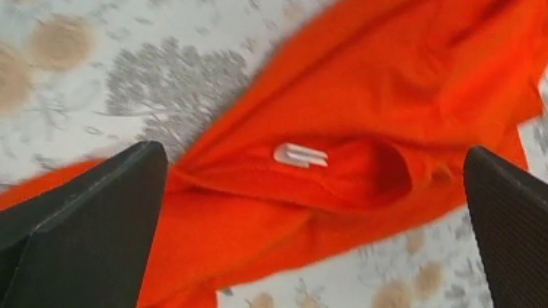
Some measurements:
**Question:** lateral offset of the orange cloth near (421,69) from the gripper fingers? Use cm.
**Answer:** right: 7.7

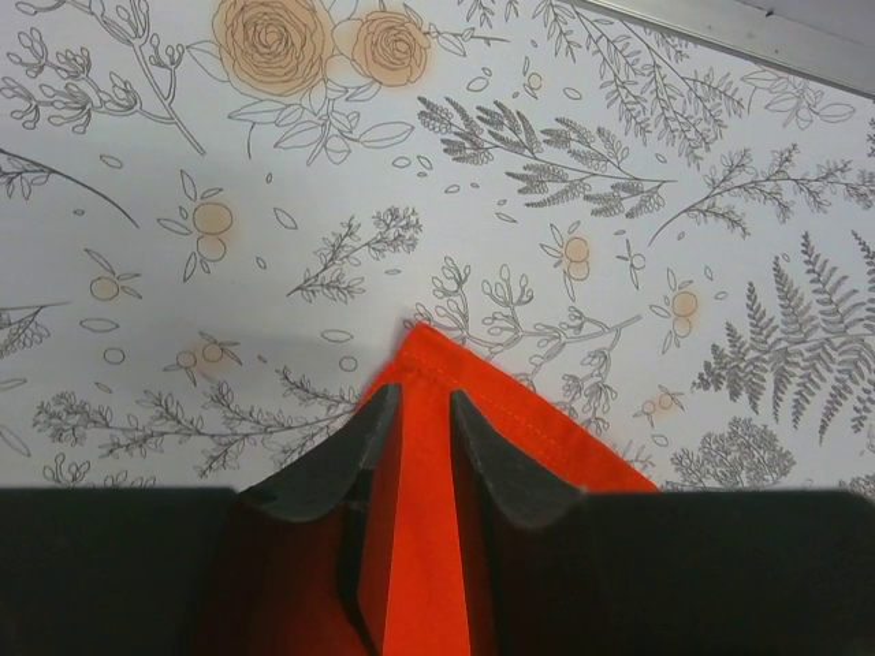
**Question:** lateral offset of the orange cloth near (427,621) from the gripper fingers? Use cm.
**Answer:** right: 0.2

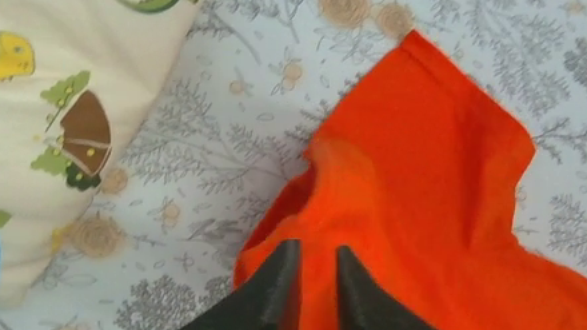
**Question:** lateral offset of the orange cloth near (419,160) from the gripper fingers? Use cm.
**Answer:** right: 7.4

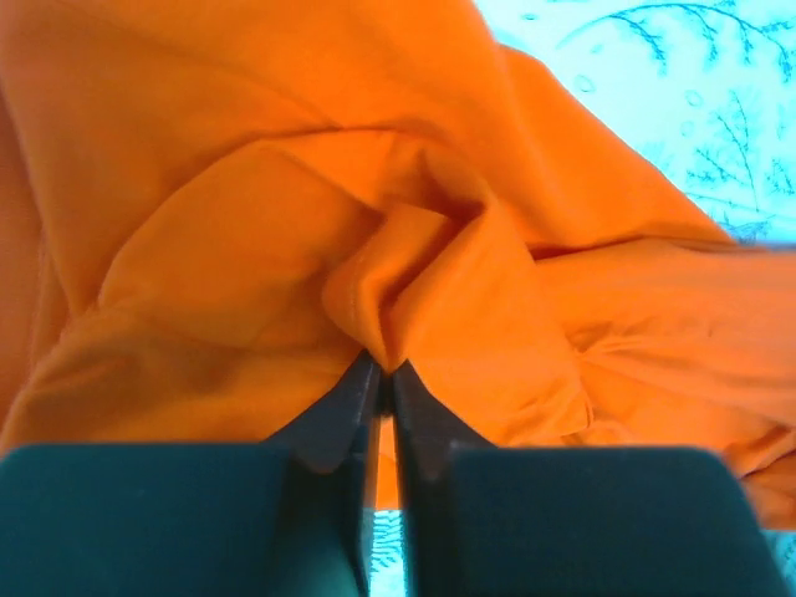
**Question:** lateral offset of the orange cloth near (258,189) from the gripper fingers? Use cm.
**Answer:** left: 3.4

